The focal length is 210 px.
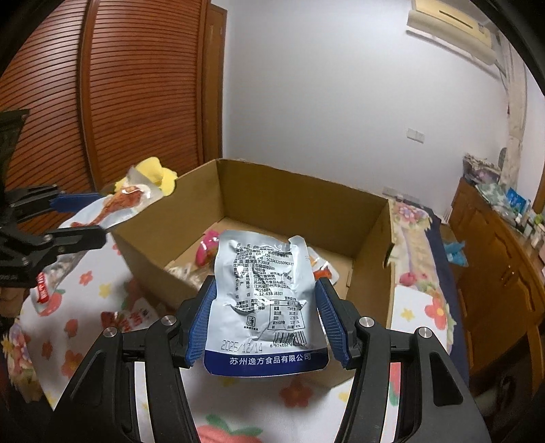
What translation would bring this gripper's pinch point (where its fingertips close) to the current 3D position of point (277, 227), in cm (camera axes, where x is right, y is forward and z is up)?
(1.7, 25.0, 3.2)

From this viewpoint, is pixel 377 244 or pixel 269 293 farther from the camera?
pixel 377 244

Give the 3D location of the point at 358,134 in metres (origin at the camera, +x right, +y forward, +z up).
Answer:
(0.815, 1.615, 0.806)

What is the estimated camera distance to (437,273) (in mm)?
666

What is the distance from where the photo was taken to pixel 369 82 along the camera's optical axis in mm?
1313

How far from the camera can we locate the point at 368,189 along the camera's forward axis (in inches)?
72.55

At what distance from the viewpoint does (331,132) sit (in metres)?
1.712

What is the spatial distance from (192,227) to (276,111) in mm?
1853

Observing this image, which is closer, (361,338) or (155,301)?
(361,338)

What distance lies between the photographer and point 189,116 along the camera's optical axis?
1.014m

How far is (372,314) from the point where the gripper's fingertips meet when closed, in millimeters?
101

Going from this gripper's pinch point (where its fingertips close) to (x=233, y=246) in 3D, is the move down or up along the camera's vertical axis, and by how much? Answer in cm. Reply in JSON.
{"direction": "up", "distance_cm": 2.5}

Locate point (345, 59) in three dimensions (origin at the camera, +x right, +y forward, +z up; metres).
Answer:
(0.668, 1.277, 1.414)

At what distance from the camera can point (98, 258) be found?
30.2cm

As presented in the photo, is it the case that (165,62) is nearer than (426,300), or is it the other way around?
(426,300)

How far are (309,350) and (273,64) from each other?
2147 mm

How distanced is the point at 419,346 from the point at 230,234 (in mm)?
113

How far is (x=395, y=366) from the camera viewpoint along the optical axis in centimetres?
18.0

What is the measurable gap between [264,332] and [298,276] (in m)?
0.037

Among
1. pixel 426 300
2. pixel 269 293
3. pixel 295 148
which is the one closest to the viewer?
pixel 269 293

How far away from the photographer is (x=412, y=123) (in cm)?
132.1

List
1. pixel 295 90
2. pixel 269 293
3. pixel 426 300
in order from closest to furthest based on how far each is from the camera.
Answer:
pixel 269 293 < pixel 426 300 < pixel 295 90

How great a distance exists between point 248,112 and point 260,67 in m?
0.505

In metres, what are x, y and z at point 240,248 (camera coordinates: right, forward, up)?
(-0.015, 0.116, -0.013)

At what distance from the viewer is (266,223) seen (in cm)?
38.5

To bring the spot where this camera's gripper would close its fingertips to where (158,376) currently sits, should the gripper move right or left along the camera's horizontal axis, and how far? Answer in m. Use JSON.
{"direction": "left", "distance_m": 0.034}

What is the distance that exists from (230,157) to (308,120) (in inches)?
39.51
